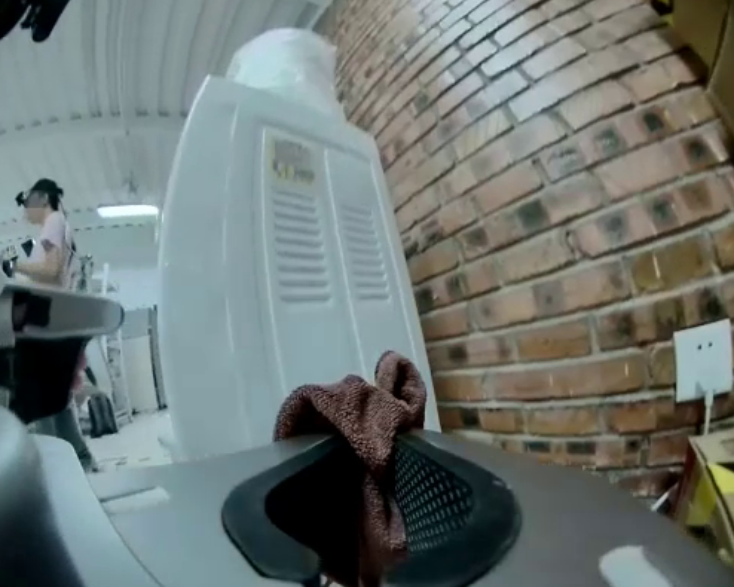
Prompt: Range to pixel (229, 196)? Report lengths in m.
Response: 0.181m.

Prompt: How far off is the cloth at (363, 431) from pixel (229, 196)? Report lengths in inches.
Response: 8.4in.

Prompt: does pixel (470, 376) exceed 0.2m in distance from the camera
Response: Yes.

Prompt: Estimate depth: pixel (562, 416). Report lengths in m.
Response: 0.237m.

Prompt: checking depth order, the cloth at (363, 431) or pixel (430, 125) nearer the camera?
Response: The cloth at (363, 431).

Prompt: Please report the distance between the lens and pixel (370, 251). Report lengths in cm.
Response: 27.6cm.

